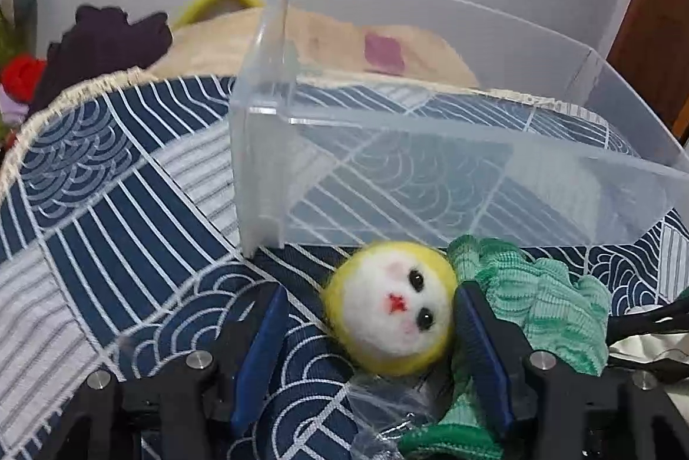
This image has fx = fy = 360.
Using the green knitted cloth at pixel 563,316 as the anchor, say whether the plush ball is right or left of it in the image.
left
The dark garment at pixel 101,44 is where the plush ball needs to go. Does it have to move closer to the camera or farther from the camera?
farther
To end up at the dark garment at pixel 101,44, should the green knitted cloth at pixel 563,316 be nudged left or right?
left
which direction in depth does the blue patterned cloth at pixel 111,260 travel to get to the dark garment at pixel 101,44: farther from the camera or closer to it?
farther
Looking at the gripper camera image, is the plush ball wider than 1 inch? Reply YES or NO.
YES
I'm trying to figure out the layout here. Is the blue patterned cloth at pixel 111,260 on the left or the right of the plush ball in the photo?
left
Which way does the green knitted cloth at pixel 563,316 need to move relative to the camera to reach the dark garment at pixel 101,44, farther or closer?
farther
